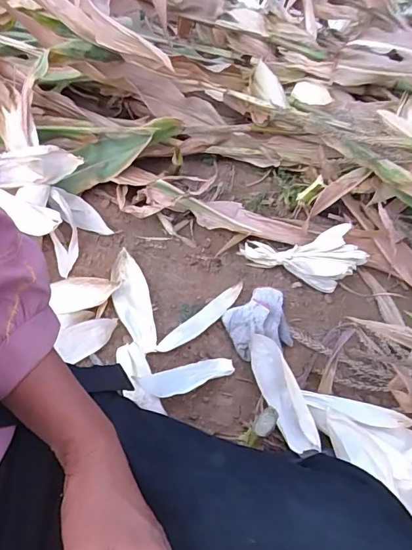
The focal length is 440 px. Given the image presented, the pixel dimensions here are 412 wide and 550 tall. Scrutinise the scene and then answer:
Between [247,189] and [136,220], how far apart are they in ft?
0.979

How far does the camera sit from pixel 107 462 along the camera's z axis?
11.28 inches

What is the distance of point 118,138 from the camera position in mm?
1062

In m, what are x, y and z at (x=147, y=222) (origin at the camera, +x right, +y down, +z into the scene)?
(-0.142, -0.126, 1.061)

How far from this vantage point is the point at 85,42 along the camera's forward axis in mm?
946

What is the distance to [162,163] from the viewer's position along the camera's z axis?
1131mm

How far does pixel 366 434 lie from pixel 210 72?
0.859 m

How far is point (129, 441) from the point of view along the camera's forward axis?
34.5 cm

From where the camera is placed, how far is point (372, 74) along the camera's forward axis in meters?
1.088

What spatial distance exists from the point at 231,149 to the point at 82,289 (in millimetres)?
520

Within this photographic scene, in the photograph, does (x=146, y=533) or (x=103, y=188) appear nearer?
(x=146, y=533)

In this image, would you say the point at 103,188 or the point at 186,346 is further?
the point at 103,188

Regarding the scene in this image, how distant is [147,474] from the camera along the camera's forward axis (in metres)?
0.323

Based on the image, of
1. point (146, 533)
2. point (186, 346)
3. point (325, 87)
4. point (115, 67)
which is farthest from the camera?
point (325, 87)

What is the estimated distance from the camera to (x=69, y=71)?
1.041 m

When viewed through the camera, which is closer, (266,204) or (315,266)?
(315,266)

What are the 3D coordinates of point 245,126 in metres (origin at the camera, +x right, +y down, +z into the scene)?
(0.099, -0.376, 1.117)

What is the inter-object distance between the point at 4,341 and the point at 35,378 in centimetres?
3.3

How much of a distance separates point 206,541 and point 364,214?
945 millimetres

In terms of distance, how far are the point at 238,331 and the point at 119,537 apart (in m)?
0.634

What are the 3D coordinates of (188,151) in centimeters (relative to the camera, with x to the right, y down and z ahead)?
(-4.4, -31.6, 112.3)

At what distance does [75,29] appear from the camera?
94.0 cm

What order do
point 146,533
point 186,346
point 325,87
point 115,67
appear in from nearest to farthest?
point 146,533 → point 186,346 → point 115,67 → point 325,87
